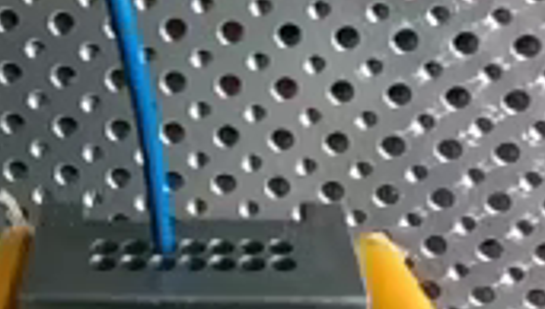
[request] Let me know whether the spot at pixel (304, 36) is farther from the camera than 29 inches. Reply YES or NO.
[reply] NO.
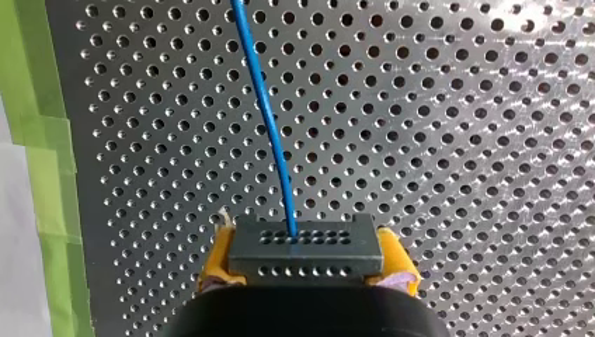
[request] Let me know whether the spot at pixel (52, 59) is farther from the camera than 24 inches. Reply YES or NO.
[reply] NO.
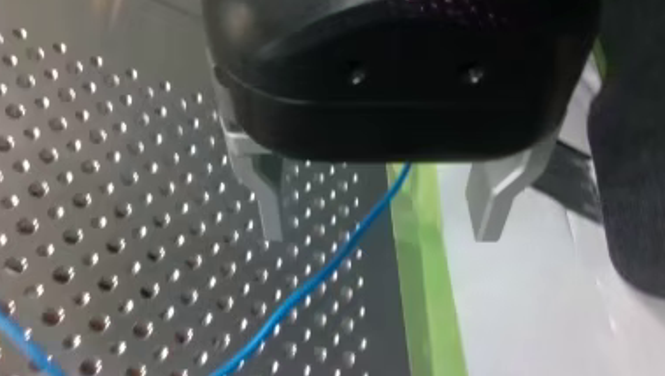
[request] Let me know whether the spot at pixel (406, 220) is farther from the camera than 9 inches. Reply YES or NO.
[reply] YES.
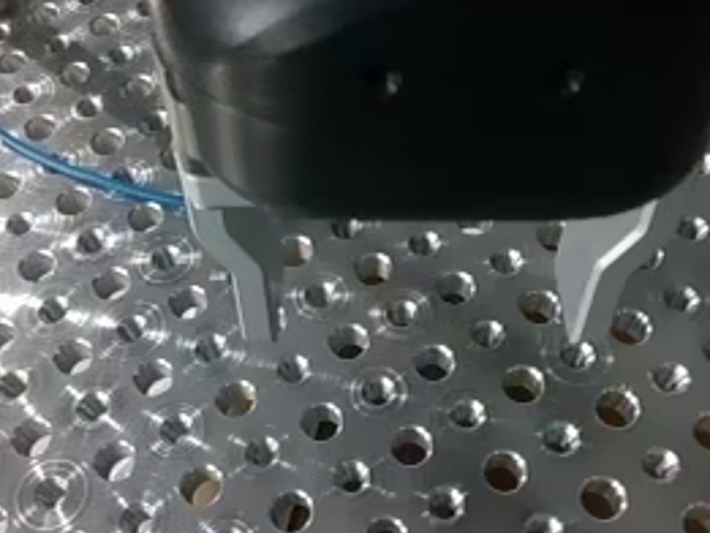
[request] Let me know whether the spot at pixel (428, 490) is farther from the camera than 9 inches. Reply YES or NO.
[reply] NO.
